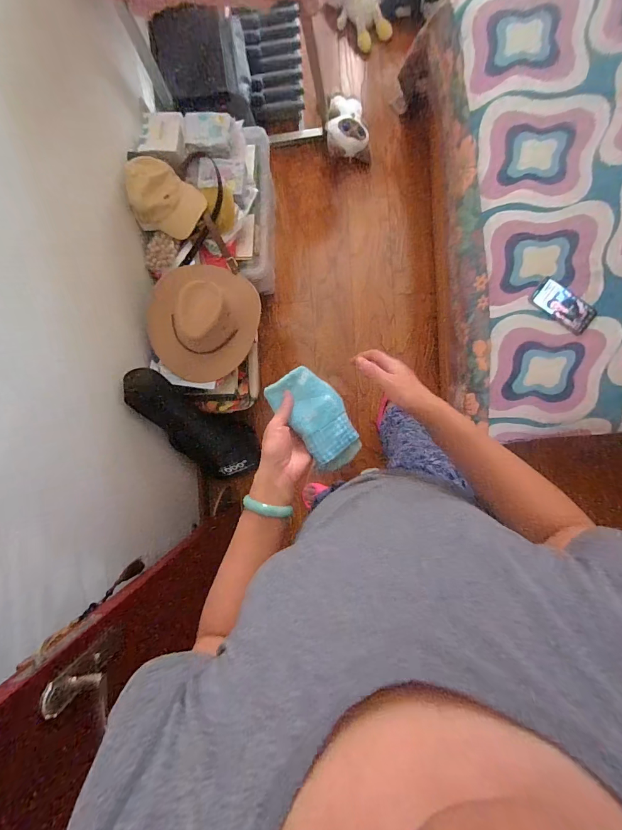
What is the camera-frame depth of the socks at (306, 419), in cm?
53.7
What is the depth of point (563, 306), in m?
0.90
